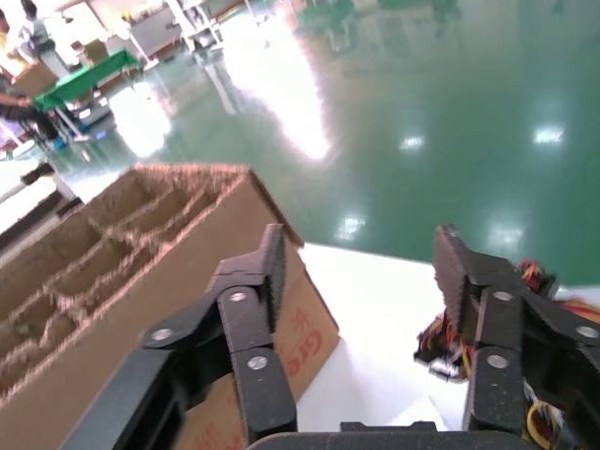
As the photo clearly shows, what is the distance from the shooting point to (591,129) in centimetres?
177.9

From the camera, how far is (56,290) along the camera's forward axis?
476mm

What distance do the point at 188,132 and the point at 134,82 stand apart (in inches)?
147.45

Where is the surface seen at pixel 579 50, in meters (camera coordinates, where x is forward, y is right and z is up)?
(2.306, 1.577, 0.984)

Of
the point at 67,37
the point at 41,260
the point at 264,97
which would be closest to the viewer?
the point at 41,260

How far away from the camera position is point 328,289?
0.68 metres

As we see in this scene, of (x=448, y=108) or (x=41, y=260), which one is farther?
(x=448, y=108)

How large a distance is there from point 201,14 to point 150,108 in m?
3.04

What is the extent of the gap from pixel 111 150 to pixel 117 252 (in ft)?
14.69

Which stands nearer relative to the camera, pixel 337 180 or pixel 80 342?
pixel 80 342

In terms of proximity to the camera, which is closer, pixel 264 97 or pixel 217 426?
pixel 217 426

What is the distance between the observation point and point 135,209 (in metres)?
0.62

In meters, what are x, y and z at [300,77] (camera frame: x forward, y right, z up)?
(3.891, 0.010, 1.327)

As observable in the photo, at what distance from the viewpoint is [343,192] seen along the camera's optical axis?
2219mm

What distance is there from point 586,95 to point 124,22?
24.005ft

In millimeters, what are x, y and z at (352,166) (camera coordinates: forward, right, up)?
(2373, 295, 324)

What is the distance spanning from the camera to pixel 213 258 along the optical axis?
412 millimetres

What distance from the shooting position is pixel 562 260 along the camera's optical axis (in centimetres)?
137.3

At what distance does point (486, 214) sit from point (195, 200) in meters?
1.46

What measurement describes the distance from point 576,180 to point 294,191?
1379mm

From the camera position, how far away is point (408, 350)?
52.2cm

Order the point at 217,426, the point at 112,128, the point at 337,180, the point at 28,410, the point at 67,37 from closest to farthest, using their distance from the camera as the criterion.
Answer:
the point at 28,410 < the point at 217,426 < the point at 337,180 < the point at 112,128 < the point at 67,37

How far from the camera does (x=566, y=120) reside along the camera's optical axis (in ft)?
6.22
